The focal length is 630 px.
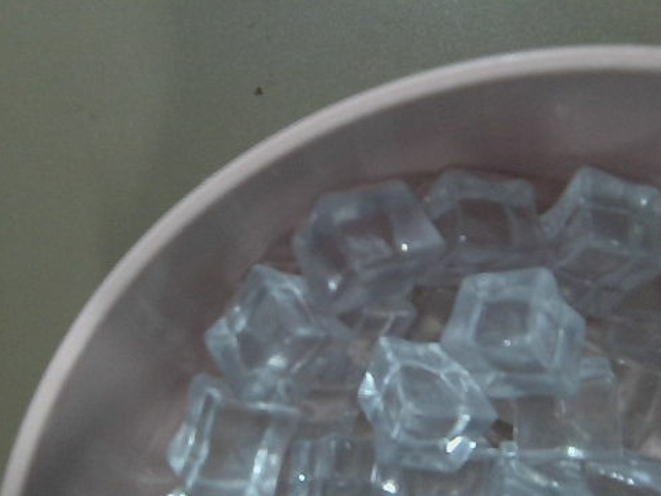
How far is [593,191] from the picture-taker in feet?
0.441

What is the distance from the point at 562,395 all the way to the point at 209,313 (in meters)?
0.083

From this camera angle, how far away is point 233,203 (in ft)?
0.351

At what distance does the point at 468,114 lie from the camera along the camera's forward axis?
10.7 cm

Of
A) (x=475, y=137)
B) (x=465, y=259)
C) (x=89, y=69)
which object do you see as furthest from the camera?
(x=89, y=69)

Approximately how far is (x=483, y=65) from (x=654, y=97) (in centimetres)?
2.9

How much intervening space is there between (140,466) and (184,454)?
0.010m

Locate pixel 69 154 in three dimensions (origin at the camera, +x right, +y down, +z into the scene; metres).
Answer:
(-0.085, -0.030, 0.208)

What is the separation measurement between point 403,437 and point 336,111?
81 millimetres

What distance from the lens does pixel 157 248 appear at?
10.3 centimetres

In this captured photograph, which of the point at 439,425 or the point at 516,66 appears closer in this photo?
the point at 516,66

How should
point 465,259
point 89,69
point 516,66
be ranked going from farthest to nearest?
point 89,69, point 465,259, point 516,66

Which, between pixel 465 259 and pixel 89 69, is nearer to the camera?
pixel 465 259

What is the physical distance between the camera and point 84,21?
205mm

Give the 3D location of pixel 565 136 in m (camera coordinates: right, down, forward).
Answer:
(0.044, -0.021, 0.119)

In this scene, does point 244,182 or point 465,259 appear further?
point 465,259

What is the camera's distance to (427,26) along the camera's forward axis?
0.191m

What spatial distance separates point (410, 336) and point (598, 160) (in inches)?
2.15

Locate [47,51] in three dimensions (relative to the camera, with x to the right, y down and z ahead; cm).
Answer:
(-9.1, -6.3, 20.7)

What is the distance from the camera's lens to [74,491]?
0.120 m

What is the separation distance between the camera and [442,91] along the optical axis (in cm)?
9.7

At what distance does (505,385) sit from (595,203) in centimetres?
4.5

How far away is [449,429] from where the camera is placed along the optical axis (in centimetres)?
14.3
